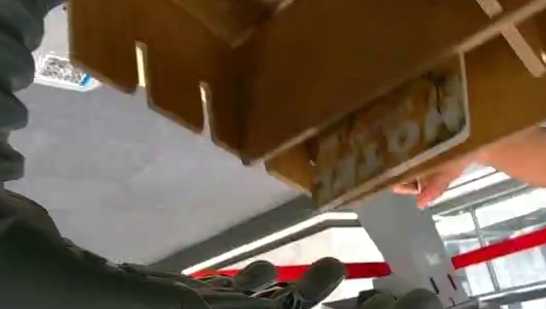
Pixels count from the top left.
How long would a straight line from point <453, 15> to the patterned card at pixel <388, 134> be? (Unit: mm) 35 mm
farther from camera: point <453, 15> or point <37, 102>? Point <37, 102>
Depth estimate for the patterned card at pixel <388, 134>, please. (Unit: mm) 115 mm
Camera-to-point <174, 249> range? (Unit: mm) 4057 mm
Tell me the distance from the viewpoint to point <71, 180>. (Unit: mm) 2361 mm
